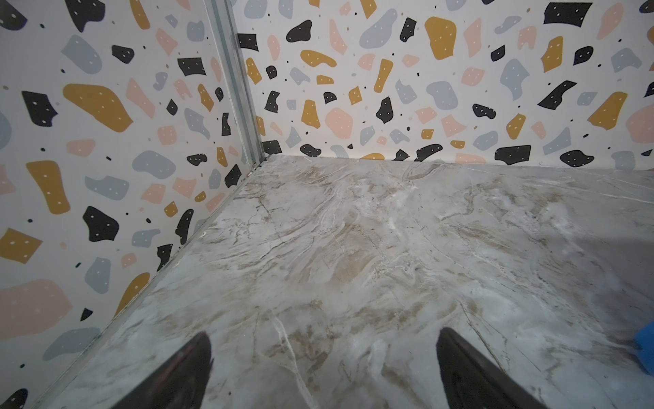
> Along the viewing direction, how far away is the surface at x=127, y=249 in centimeters? Return JSON.
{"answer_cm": 29.8}
> What's the z-distance of the surface at x=583, y=49 from the camera in centimeters? Return JSON.
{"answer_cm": 33.7}
> Is the surface at x=114, y=18 nearer to the camera than the surface at x=281, y=183, or the other way round? Return JSON.
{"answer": "surface at x=114, y=18"}
> Work out how far the surface at x=345, y=76 is from the camera's viewpoint. Answer in centimeters. Return JSON.
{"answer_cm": 42.3}
> How far does the camera sit from the surface at x=421, y=228 in centimeters? Return JSON.
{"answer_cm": 30.0}
> Any idea how far the surface at x=127, y=249 is from the surface at x=421, y=228 in centimeters? Return JSON.
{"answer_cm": 38.3}
> Estimate depth: the surface at x=529, y=64. Answer in centimeters. Return JSON.
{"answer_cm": 35.9}
> how far away is the surface at x=114, y=18 from the surface at x=345, y=76
Answer in centimeters. Return JSON.
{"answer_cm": 32.4}
